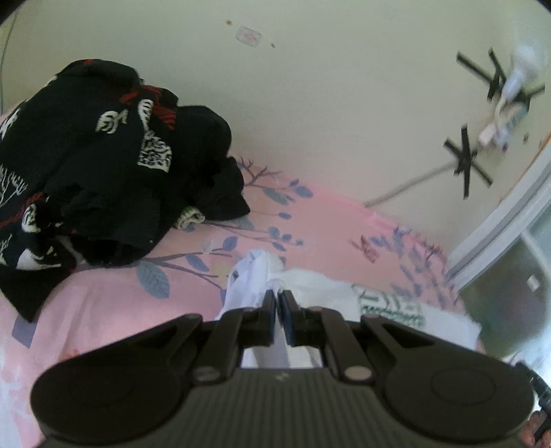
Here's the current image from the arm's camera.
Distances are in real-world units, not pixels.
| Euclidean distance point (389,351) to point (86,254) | 9.1 inches. |
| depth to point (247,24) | 11.0 inches. |
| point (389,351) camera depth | 2.6 inches. |
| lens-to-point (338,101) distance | 15.0 inches. |
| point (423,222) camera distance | 23.0 inches. |
